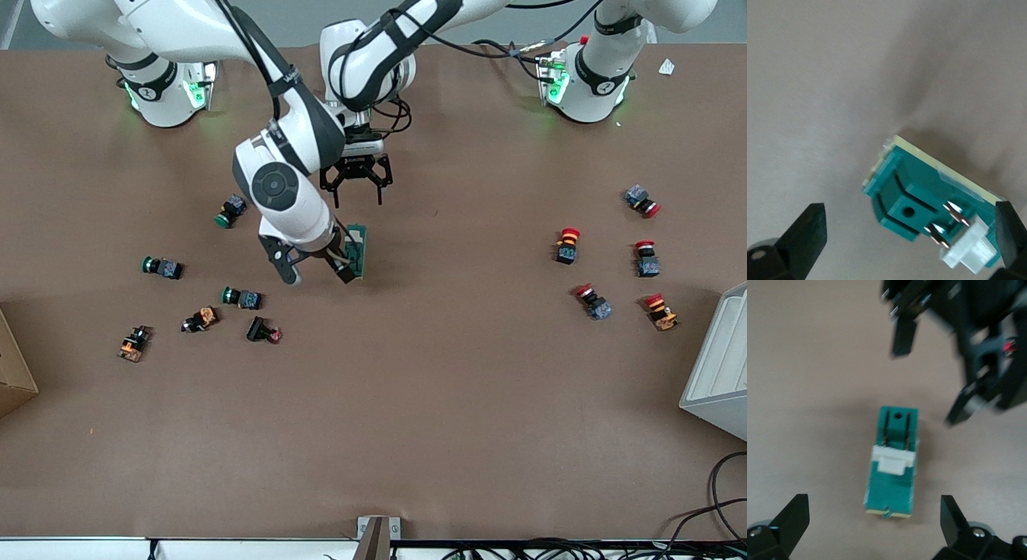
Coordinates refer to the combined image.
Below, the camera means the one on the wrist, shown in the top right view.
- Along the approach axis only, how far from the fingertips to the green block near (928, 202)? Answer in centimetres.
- 2.6 cm from the fingertips.
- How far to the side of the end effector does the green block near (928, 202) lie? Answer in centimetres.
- Best guess: 1.0 cm to the right.
